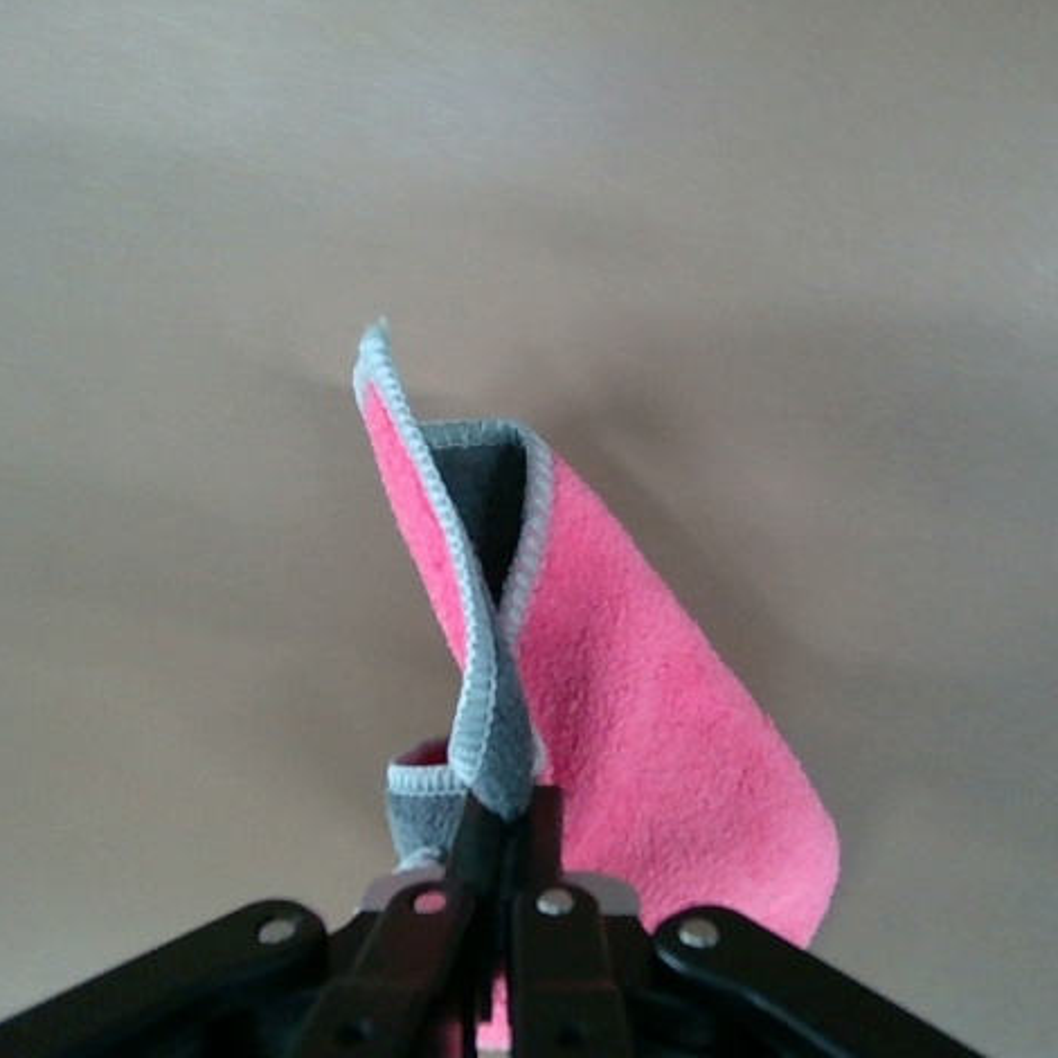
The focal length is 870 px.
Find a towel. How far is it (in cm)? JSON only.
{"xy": [599, 696], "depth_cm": 17.3}
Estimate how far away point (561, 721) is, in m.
0.170
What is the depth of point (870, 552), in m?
0.241
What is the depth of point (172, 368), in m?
0.236
